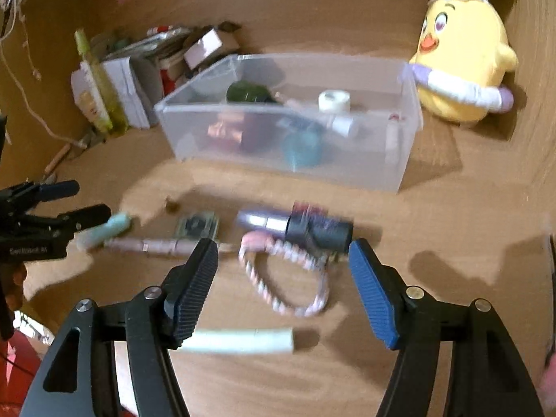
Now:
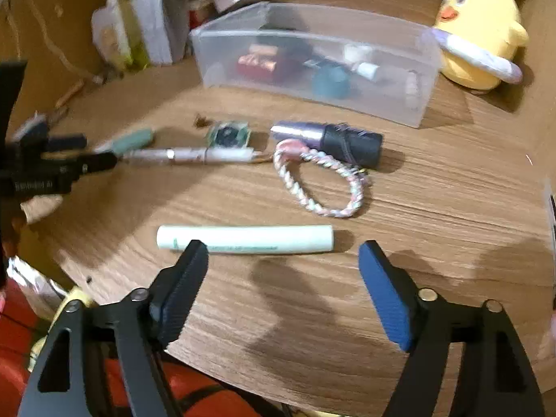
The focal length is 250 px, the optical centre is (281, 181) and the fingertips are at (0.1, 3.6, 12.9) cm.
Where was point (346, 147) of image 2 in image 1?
[311, 240]
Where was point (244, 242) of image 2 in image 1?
[210, 346]
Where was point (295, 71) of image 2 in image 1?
[266, 137]
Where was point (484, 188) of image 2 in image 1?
[473, 251]
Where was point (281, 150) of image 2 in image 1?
[245, 246]
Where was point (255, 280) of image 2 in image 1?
[223, 376]
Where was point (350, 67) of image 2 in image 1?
[325, 124]
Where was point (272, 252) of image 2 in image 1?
[237, 354]
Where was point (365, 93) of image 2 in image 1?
[340, 156]
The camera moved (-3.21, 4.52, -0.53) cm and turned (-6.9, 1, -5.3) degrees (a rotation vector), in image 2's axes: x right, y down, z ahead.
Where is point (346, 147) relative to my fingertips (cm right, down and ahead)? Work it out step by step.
Match in image 1: (311, 240)
Lens distortion: small
Corrected for the turn = (311, 240) rotated by (6.9, -1, 5.3) degrees = (302, 211)
Shift in y = 211 - 147 = 64 px
Pixels from centre = 211 - 181 = 30 px
Depth = (focal length * move down - pixels from centre * move ahead) / shift = (250 * 4.52 - 30 * (-0.53)) / 64 = (1130 - (-15.9)) / 64 = 1145.9 / 64 = 17.9 cm
Right of the camera: about 4.8 cm
Down from the camera: about -2.6 cm
Offset = (right, down, depth) - fingertips = (4.8, -2.6, 17.9) - (0.1, 3.6, 12.9) = (4.7, -6.2, 5.0) cm
Is that point where the fingertips would close? no
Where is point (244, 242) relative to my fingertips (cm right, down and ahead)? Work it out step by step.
Match in image 1: (210, 346)
Lens distortion: too large to triangulate
Depth by eye: about 13.9 cm
Right of the camera = (x - centre x) * depth / focal length = (244 - 281) * 13.9 / 250 = -2.1 cm
Down from the camera = (y - centre y) * depth / focal length = (242 - 181) * 13.9 / 250 = 3.4 cm
Offset = (right, down, depth) - fingertips = (-2.1, 3.4, 13.9) - (0.1, 3.6, 12.9) = (-2.2, -0.2, 1.0) cm
Is that point where the fingertips would close? maybe
